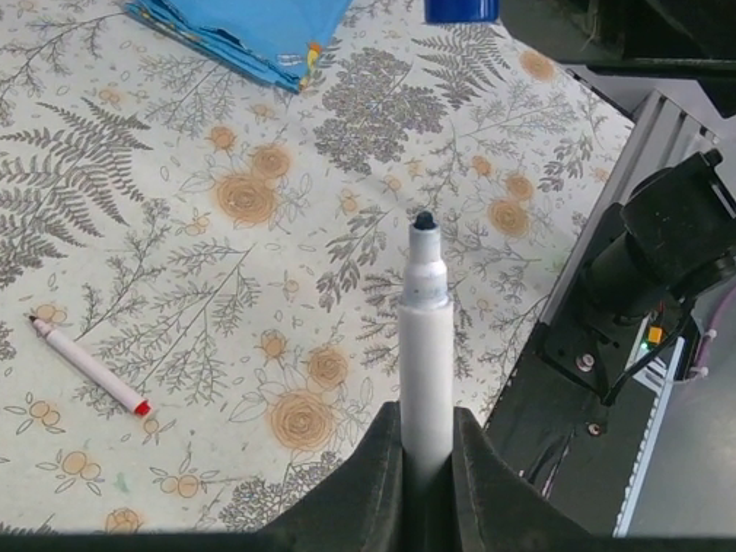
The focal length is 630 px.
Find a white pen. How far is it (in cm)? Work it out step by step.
Pixel: (85, 363)
Edge pixels: (28, 316), (147, 413)
Apparent span = sqrt((147 - 28)^2 + (413 - 316)^2) = 154 px
Real span: about 8.9 cm
Depth = focal length * real span / apparent span = 630 * 8.9 / 154 = 36.4 cm
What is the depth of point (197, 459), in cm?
36.7
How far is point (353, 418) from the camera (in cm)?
41.5
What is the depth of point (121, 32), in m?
0.476
